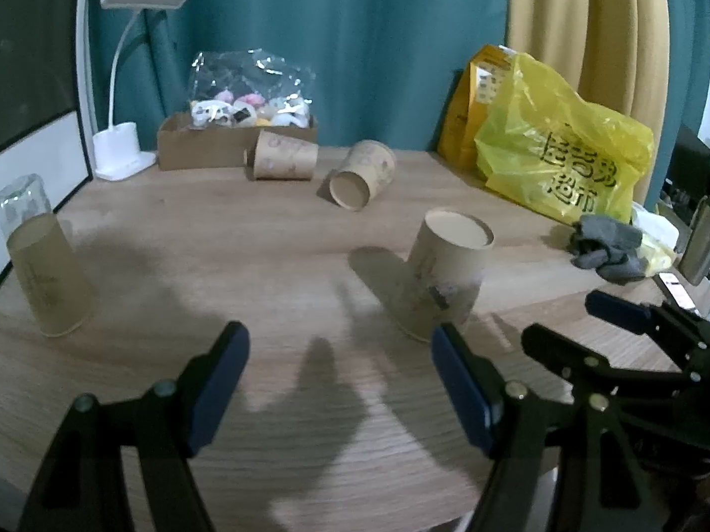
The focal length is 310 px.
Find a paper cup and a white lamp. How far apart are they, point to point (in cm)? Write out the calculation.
Paper cup: pixel (365, 170), depth ≈ 34.6 cm
White lamp: pixel (118, 157), depth ≈ 40.0 cm
Offset across the image ≈ 40.3 cm
Depth offset = 40.0 − 34.6 = 5.4 cm
Distance = √(offset across the image² + depth offset²) = √(40.3² + 5.4²) = 40.7 cm
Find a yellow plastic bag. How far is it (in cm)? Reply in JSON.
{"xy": [566, 157], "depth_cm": 38.8}
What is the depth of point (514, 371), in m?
0.19
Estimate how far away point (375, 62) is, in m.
0.49
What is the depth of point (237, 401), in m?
0.17
